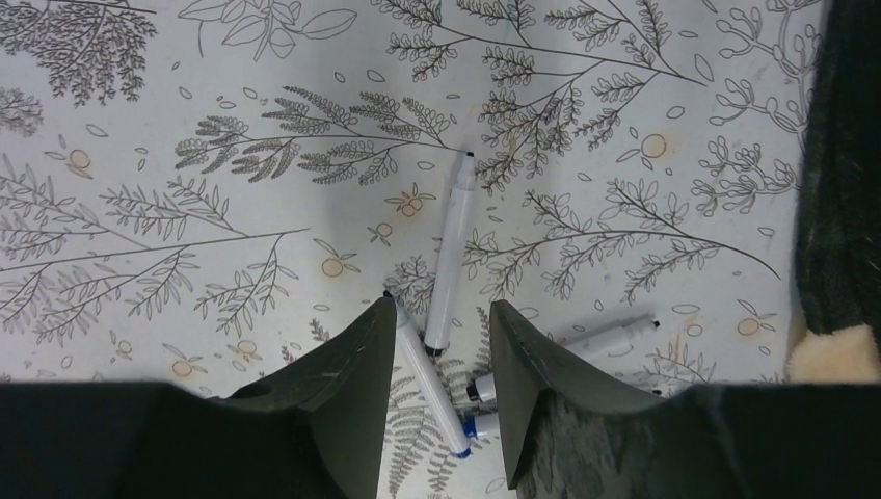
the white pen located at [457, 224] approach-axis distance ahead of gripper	38 millimeters
